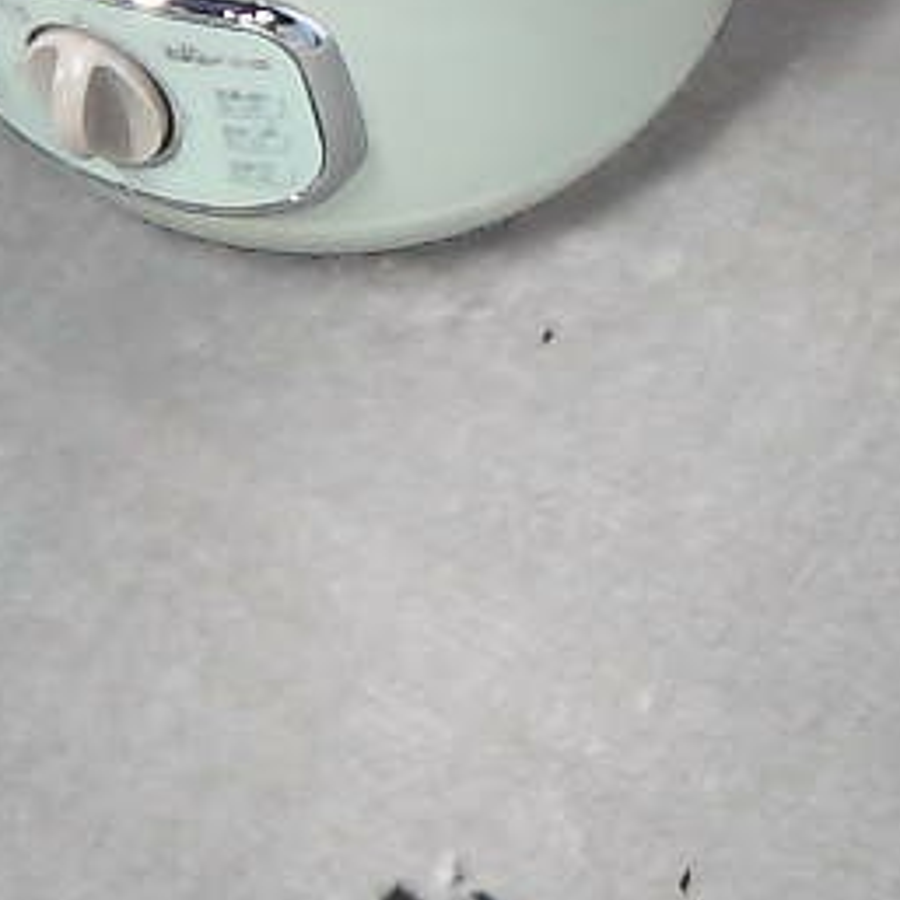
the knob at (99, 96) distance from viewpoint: 39 centimeters.
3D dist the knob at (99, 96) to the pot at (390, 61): 7 centimeters.
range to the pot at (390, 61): 38 centimeters.
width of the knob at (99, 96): 3 centimeters.
